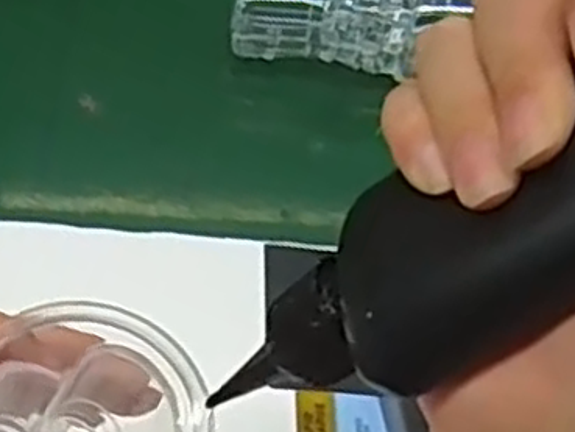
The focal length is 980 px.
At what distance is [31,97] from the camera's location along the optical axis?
0.915 m

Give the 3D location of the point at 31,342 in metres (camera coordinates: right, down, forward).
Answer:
(-0.071, 0.035, 0.265)

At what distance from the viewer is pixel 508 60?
0.675 feet

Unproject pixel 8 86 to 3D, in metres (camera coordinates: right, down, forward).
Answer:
(-0.264, -0.124, 0.902)

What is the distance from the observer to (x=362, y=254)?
225 millimetres

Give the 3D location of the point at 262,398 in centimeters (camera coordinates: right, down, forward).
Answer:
(-1.2, 8.2, 44.2)

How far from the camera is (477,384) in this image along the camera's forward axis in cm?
20.9

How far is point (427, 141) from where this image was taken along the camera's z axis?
0.215 meters

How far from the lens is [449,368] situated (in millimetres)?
210

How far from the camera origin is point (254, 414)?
43.7 centimetres

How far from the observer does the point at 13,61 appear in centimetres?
88.9

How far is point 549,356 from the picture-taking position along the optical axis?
19.7cm
